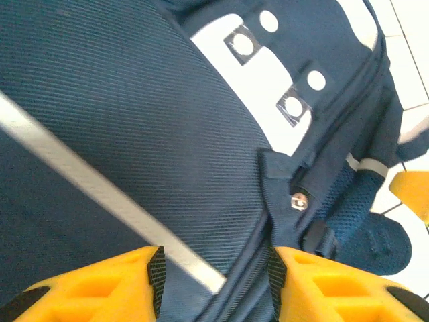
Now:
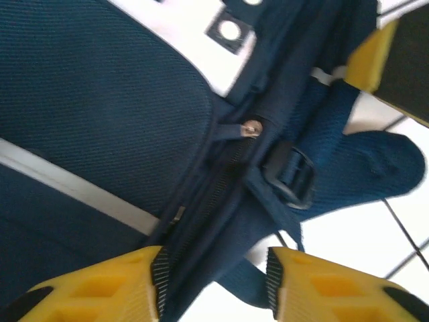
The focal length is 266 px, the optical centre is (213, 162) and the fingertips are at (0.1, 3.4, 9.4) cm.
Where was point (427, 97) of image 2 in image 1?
out of view
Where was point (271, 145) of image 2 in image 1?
[311, 220]
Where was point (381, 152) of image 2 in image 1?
[381, 234]
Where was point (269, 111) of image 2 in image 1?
[314, 187]
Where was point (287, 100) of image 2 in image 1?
[327, 180]
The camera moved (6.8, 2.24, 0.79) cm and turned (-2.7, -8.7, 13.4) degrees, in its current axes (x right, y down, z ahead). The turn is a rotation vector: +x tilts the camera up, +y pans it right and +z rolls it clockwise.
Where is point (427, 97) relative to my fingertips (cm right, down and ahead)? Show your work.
In image 1: out of view, so can't triangulate
Depth ≈ 10.9 cm
Right of the camera = (x − centre x) × depth ÷ focal length = (427 − 213) × 10.9 ÷ 266 = 8.8 cm
Down from the camera = (y − centre y) × depth ÷ focal length = (97 − 162) × 10.9 ÷ 266 = -2.7 cm
From the fingertips = (right, down, depth) − fingertips = (8.8, -2.7, 10.9) − (0.1, 3.4, 9.4) = (8.7, -6.1, 1.5) cm
Would closing now pinch that exact spot? no
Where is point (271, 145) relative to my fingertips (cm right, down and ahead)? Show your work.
In image 1: (311, 220)
Lens distortion: small
Corrected for the turn = (311, 220) rotated by (2.7, 8.7, -13.4) degrees = (369, 180)
Shift in x = 369 − 271 = 98 px
Pixels from centre = 369 − 213 = 156 px
Depth = (focal length × move right − pixels from centre × move ahead) ÷ shift = (266 × 6.8 − 156 × 0.79) ÷ 98 = (1808.8 − 123.24) ÷ 98 = 1685.56 ÷ 98 = 17.2 cm
Right of the camera = (x − centre x) × depth ÷ focal length = (271 − 213) × 17.2 ÷ 266 = 3.8 cm
Down from the camera = (y − centre y) × depth ÷ focal length = (145 − 162) × 17.2 ÷ 266 = -1.1 cm
From the fingertips = (right, down, depth) − fingertips = (3.8, -1.1, 17.2) − (0.1, 3.4, 9.4) = (3.7, -4.5, 7.8) cm
Would closing now pinch that exact spot? no
